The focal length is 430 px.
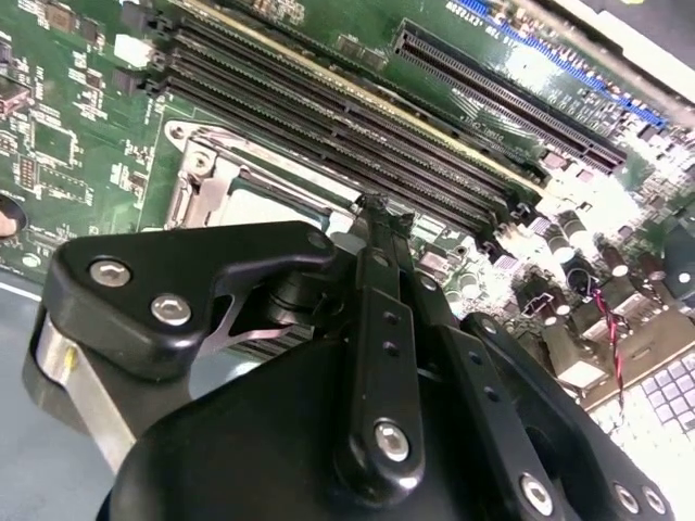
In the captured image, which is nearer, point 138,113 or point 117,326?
point 117,326

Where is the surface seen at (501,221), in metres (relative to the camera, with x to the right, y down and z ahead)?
(0.059, -0.014, 0.163)

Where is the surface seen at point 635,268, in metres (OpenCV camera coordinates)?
(0.126, 0.004, 0.185)

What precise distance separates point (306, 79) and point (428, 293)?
82 mm

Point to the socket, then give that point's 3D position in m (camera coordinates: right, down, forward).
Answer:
[201,174], at (-0.057, -0.033, 0.170)

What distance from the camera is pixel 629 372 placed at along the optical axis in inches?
7.19

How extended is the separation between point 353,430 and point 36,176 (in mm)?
189

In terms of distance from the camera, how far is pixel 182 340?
6.8cm

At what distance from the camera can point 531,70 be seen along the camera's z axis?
0.141 m

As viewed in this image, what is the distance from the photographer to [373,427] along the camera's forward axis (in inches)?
2.48

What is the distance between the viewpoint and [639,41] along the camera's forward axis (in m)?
0.073

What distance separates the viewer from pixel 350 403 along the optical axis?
0.221 ft

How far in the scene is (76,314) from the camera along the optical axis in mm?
68

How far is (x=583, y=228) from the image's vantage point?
170 mm

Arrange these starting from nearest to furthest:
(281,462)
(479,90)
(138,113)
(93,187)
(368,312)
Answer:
(281,462), (368,312), (479,90), (138,113), (93,187)

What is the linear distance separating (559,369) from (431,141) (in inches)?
4.77

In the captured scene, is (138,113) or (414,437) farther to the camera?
(138,113)

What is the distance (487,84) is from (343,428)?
116 millimetres
